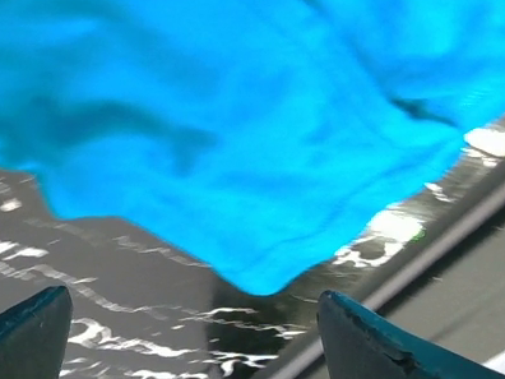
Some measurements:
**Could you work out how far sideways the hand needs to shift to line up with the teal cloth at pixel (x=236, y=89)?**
1.4 centimetres right.

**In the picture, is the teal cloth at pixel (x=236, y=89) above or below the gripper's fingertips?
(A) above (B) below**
A

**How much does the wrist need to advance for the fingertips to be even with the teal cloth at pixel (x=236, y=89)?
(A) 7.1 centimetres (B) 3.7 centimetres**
A

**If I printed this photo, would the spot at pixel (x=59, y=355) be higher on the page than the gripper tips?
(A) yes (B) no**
B

